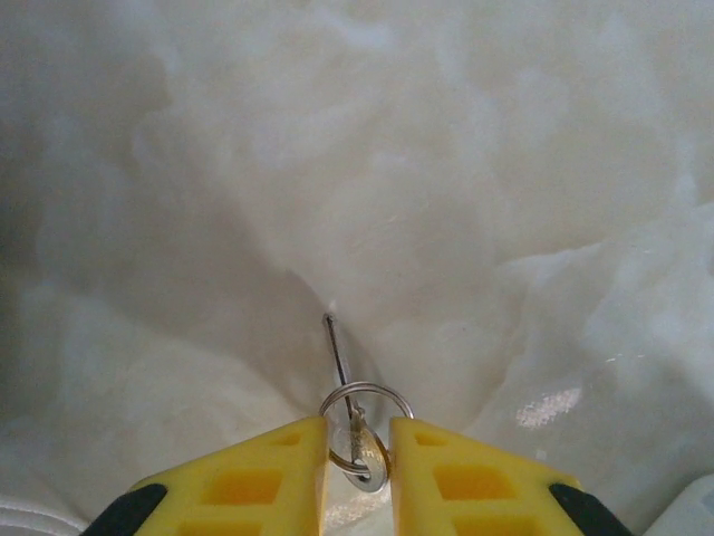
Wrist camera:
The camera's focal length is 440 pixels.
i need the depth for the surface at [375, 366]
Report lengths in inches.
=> 3.9 in.
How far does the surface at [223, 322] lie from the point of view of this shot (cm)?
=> 9.7 cm.
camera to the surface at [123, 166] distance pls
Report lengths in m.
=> 0.092 m.
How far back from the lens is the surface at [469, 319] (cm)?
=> 9.6 cm.
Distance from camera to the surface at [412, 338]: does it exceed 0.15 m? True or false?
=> False.
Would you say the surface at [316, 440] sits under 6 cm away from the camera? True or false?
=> False.
